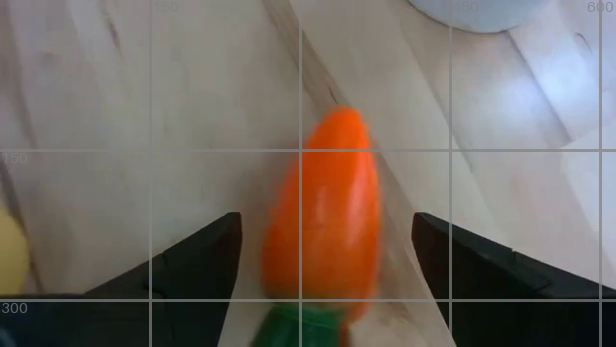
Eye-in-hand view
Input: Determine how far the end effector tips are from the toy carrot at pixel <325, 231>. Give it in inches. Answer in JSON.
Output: {"value_in": 0.6}
